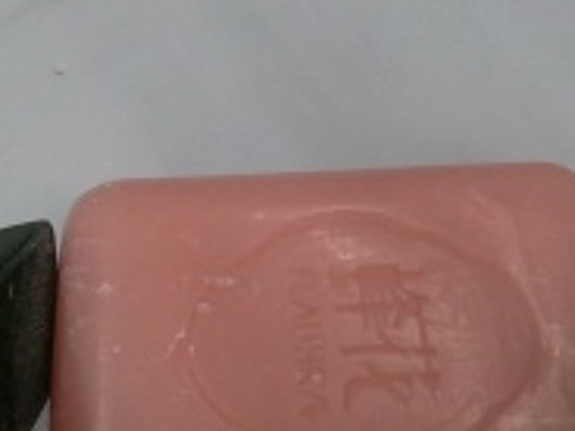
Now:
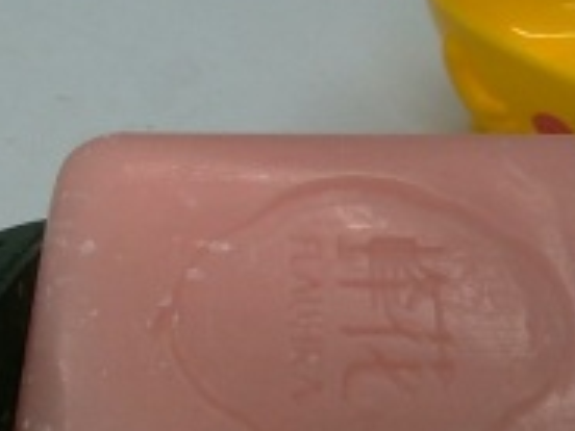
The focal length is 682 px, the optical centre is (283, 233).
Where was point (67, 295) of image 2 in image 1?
moved
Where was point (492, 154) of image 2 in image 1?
moved
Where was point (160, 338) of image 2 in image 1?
moved
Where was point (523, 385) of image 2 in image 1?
moved
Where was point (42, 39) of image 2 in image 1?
[245, 88]
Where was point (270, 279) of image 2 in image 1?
moved
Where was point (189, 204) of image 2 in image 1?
moved
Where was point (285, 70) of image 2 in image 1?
out of view
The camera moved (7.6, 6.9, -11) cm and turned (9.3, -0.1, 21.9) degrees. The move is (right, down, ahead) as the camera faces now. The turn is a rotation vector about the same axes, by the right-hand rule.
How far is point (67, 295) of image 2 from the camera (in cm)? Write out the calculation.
In image 1: it moved, so can't triangulate
Depth by eye: about 7.7 cm
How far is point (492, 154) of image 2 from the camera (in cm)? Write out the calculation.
In image 1: it moved, so can't triangulate
Depth by eye: about 8.3 cm
